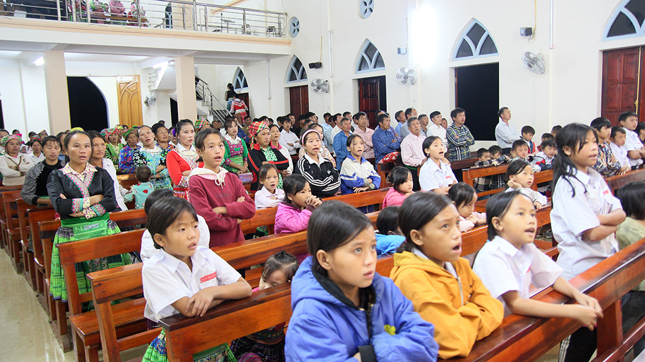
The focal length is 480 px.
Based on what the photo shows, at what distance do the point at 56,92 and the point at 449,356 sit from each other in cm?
1113

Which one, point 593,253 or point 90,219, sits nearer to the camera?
point 593,253

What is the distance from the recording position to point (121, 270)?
237 centimetres

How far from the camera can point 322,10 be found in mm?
12969

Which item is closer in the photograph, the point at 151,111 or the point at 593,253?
the point at 593,253

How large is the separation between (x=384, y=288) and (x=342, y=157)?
6.31 meters

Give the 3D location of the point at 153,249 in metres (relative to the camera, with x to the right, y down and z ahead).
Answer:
(-0.96, 0.39, 2.74)

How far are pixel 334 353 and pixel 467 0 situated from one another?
994 cm

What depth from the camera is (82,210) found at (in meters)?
3.39

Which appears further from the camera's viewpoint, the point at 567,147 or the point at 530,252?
the point at 567,147

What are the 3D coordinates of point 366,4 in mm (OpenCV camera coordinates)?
(1103, -4421, 11961)

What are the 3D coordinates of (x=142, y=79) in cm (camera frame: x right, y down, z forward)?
(-613, -347, 1634)

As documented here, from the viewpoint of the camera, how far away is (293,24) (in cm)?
1397

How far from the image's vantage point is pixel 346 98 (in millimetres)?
12805

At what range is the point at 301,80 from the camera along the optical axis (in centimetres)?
1406

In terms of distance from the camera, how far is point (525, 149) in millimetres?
6348

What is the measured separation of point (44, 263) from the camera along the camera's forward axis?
12.3ft

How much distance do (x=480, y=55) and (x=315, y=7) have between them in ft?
17.2

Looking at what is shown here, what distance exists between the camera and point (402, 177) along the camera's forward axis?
394cm

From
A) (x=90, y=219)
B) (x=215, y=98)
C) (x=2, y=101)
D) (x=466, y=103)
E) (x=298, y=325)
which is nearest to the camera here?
(x=298, y=325)

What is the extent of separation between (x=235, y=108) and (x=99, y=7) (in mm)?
5111

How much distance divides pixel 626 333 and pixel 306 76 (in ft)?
40.7

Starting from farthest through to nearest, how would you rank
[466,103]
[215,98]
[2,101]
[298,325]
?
[215,98] > [2,101] > [466,103] > [298,325]
